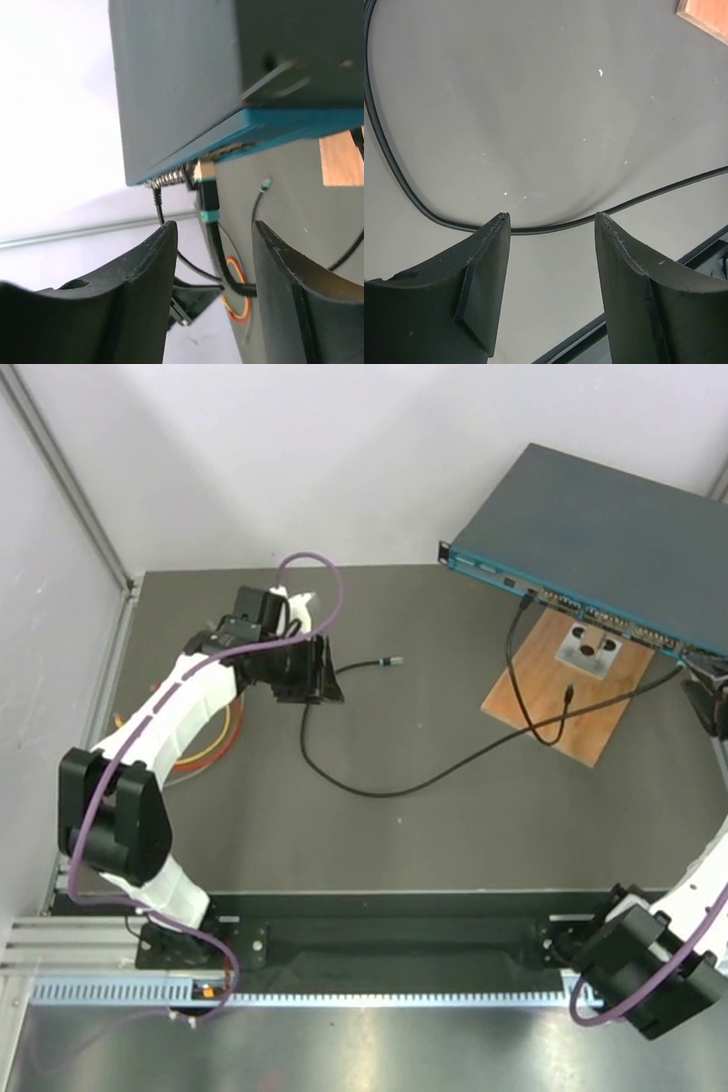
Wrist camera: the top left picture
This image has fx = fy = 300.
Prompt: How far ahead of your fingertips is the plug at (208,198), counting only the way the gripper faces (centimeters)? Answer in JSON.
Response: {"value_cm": 1.1}

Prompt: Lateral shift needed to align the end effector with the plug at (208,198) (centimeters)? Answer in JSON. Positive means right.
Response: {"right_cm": -0.3}

